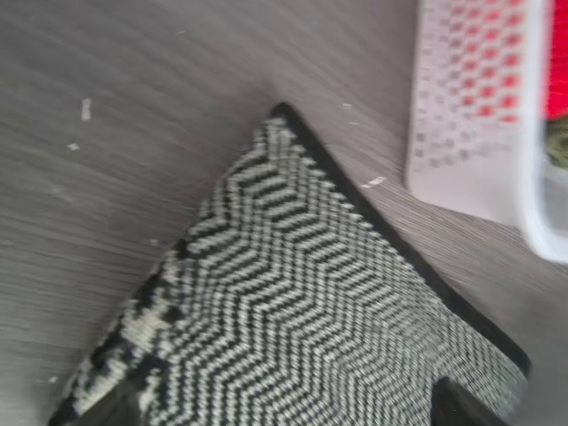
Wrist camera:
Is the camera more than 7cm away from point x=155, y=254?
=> Yes.
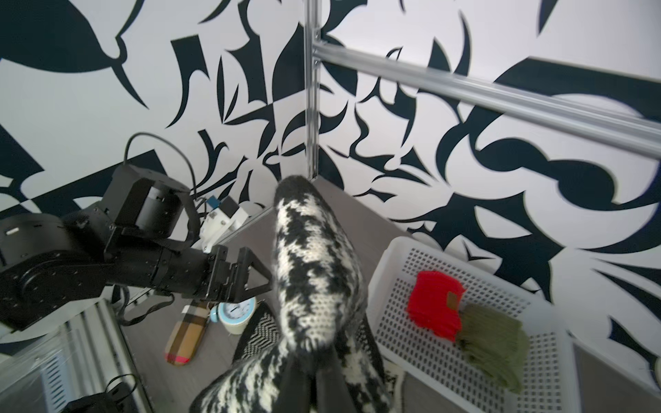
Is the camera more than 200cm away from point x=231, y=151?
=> No.
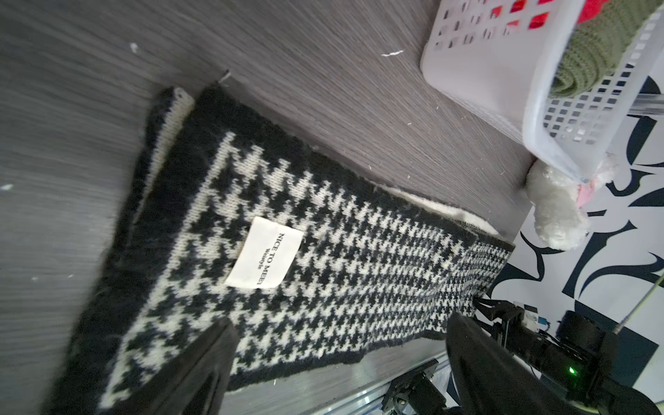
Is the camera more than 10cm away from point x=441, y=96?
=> Yes.
